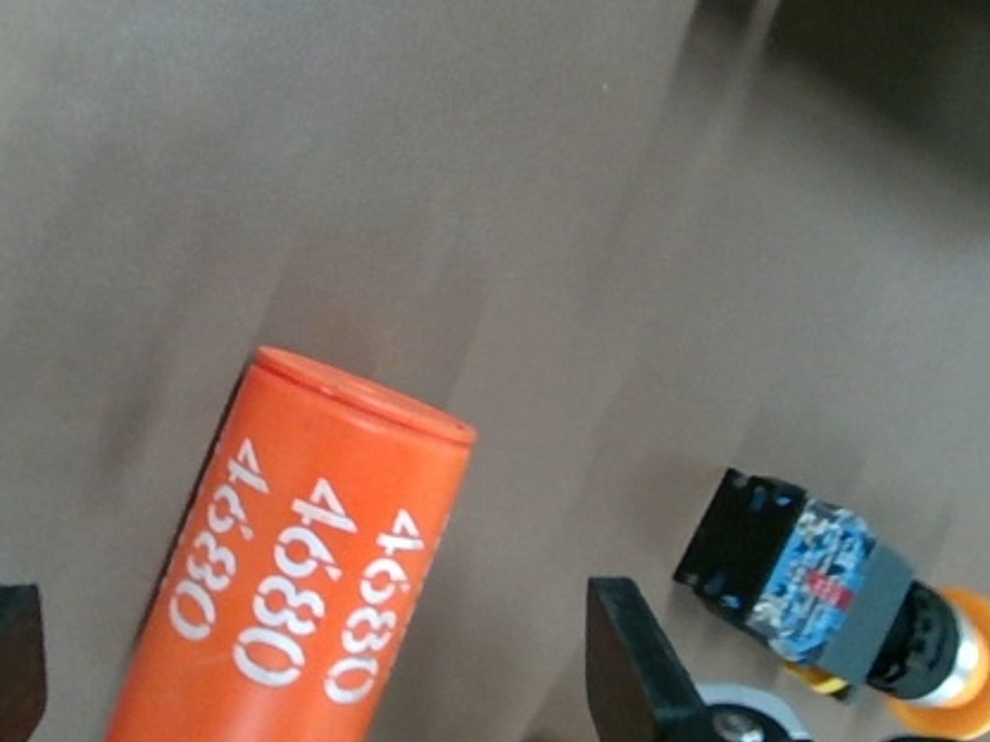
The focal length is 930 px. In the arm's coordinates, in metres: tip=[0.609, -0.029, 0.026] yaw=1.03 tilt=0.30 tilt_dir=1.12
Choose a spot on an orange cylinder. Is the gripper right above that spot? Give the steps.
Orange cylinder: at (291, 619)
Spot straight below the gripper: (321, 601)
Gap right in the picture: about -0.006 m
Gap up in the picture: about 0.001 m
Picture right, in the arm's axes = (cos(yaw), sin(yaw)) = (cos(1.03), sin(1.03)) = (0.515, 0.857)
Picture up, in the arm's axes = (-sin(yaw), cos(yaw)) = (-0.857, 0.515)
Move = gap right * picture right + gap up * picture up = -0.006 * (0.515, 0.857) + 0.001 * (-0.857, 0.515) = (-0.004, -0.005) m
New position = tip + move = (0.609, -0.029) + (-0.004, -0.005) = (0.605, -0.034) m
Length of the move = sqrt((-0.004)^2 + (-0.005)^2) = 0.006 m
Lined up (within 0.02 m)? 0.006 < 0.02, so yes
